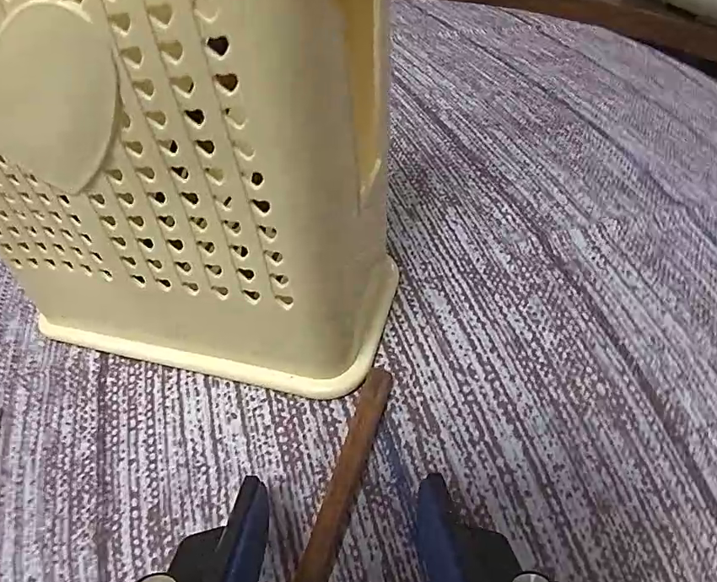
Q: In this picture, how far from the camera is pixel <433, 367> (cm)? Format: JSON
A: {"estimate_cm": 15.2}
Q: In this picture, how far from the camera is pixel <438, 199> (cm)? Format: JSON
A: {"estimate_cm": 20.8}
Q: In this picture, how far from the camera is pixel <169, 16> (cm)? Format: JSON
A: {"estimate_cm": 7.3}
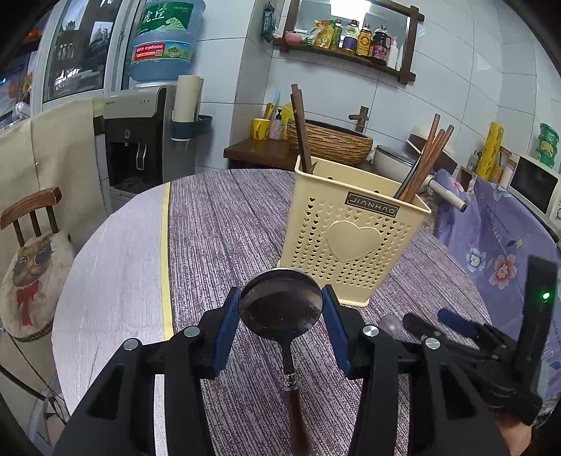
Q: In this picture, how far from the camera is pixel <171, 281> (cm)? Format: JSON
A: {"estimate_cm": 23.8}
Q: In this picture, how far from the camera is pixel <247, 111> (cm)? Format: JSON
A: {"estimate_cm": 87.1}
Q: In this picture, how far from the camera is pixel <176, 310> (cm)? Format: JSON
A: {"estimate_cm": 20.8}
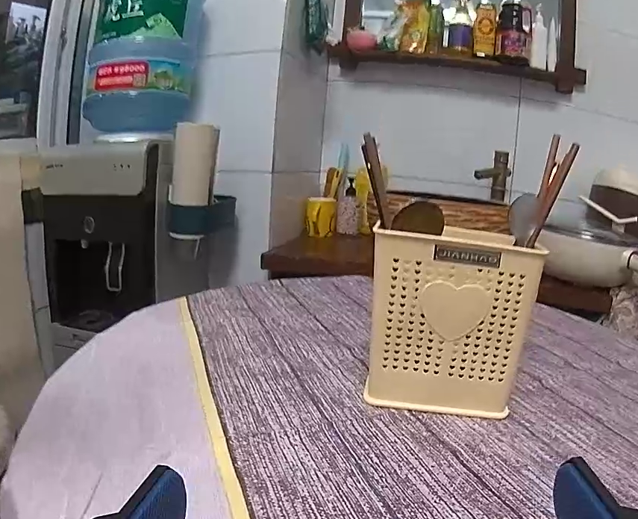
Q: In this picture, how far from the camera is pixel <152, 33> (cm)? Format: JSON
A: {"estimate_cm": 83.6}
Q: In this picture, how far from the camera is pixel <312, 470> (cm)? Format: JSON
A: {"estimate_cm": 28.9}
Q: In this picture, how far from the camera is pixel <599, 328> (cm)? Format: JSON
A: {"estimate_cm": 62.0}
